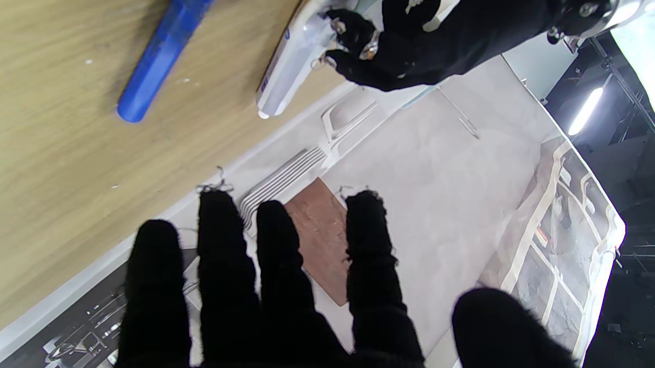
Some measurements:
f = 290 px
- Find the distance between the spot at (410, 198) and the camera. Use centimeters. Return JSON.
- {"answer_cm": 78.3}
- Tell which is farther away: the spot at (249, 19) or the spot at (386, 72). Return JSON.
- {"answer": "spot at (386, 72)"}
- How far away from the viewer does the spot at (556, 17) sit? Use centimeters. Return JSON.
- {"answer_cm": 21.4}
- Camera-wise, the spot at (39, 205) or the spot at (447, 266), which is closer? Return JSON.
- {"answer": "spot at (39, 205)"}
- In this picture, how far from the camera is the spot at (595, 27)? Use centimeters. Return JSON.
- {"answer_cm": 21.4}
- Estimate the real-world distance between the spot at (595, 27) and the spot at (556, 17). Use centimeters. Return JSON.
- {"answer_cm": 3.0}
